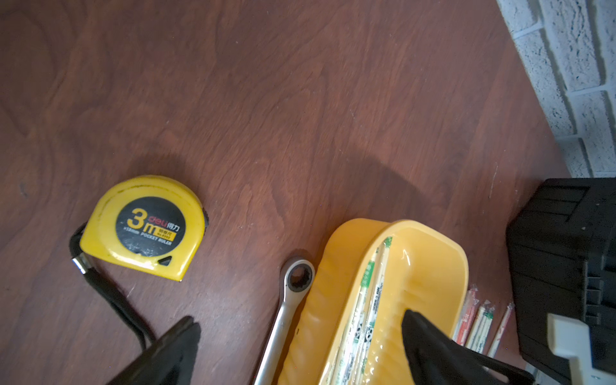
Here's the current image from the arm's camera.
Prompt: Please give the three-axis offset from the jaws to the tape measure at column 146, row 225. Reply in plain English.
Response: The move that takes the tool tip to the tape measure at column 146, row 225, in its own frame, is 3.7 inches left, 0.6 inches up and 1.7 inches forward.

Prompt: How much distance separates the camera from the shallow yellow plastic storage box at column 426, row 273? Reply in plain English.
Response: The camera is separated from the shallow yellow plastic storage box at column 426, row 273 by 9.6 inches.

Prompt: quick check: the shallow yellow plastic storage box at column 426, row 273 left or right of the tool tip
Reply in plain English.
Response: Relative to the end effector, the shallow yellow plastic storage box at column 426, row 273 falls on the right.

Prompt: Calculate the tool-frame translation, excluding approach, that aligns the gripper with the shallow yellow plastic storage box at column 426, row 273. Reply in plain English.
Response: The sideways and vertical offset from the gripper's axis to the shallow yellow plastic storage box at column 426, row 273 is 5.5 inches right and 3.8 inches down.

